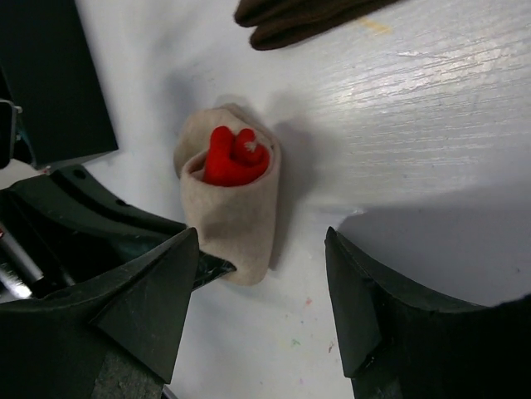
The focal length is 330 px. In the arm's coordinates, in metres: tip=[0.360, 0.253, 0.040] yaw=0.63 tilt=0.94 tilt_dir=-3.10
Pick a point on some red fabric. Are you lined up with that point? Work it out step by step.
Red fabric: pixel (236, 160)
Spot straight below the gripper: (302, 220)
Gap right in the image ≈ -0.013 m
Gap up in the image ≈ 0.034 m
Image right, in the arm's axes = (cos(yaw), sin(yaw)) = (cos(0.63), sin(0.63)) = (0.808, 0.589)
Image up, in the arm's axes = (-sin(yaw), cos(yaw)) = (-0.589, 0.808)
Move = gap right * image right + gap up * image up = -0.013 * (0.808, 0.589) + 0.034 * (-0.589, 0.808) = (-0.031, 0.020) m
New position = tip + move = (0.360, 0.253) + (-0.031, 0.020) = (0.329, 0.273) m
Length of the move = sqrt((-0.031)^2 + 0.020^2) = 0.037 m
Lined up (within 0.02 m)? 0.037 >= 0.02, so no
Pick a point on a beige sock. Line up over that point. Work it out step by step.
Beige sock: pixel (233, 219)
Spot straight below the gripper: (302, 220)
Gap right in the image ≈ -0.015 m
Gap up in the image ≈ 0.005 m
Image right, in the arm's axes = (cos(yaw), sin(yaw)) = (cos(0.63), sin(0.63)) = (0.808, 0.589)
Image up, in the arm's axes = (-sin(yaw), cos(yaw)) = (-0.589, 0.808)
Move = gap right * image right + gap up * image up = -0.015 * (0.808, 0.589) + 0.005 * (-0.589, 0.808) = (-0.015, -0.005) m
New position = tip + move = (0.360, 0.253) + (-0.015, -0.005) = (0.345, 0.248) m
Length of the move = sqrt((-0.015)^2 + (-0.005)^2) = 0.016 m
Lined up before moving (within 0.02 m)? 0.016 < 0.02, so yes
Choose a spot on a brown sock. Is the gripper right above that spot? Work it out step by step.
Brown sock: pixel (284, 22)
Spot straight below the gripper: (302, 220)
Gap right in the image ≈ -0.001 m
Gap up in the image ≈ 0.089 m
Image right, in the arm's axes = (cos(yaw), sin(yaw)) = (cos(0.63), sin(0.63)) = (0.808, 0.589)
Image up, in the arm's axes = (-sin(yaw), cos(yaw)) = (-0.589, 0.808)
Move = gap right * image right + gap up * image up = -0.001 * (0.808, 0.589) + 0.089 * (-0.589, 0.808) = (-0.053, 0.071) m
New position = tip + move = (0.360, 0.253) + (-0.053, 0.071) = (0.307, 0.324) m
Length of the move = sqrt((-0.053)^2 + 0.071^2) = 0.089 m
Lined up (within 0.02 m)? 0.089 >= 0.02, so no
